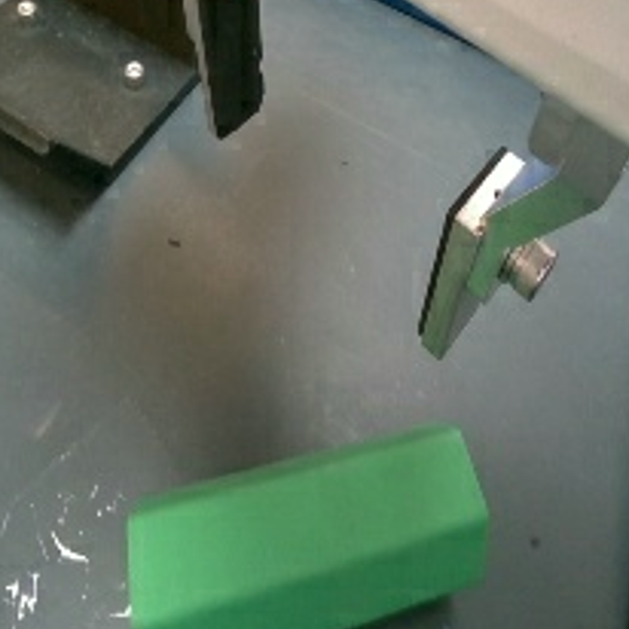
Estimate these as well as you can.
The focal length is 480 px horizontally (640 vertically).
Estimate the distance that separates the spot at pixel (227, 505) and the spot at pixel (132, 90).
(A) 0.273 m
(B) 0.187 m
(B)
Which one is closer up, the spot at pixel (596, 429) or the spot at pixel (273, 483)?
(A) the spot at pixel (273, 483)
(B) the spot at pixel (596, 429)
(A)
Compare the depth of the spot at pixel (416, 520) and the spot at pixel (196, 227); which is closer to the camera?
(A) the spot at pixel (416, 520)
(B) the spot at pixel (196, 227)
(A)
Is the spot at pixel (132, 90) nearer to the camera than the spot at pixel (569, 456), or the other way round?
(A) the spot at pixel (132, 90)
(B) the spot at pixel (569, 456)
(B)
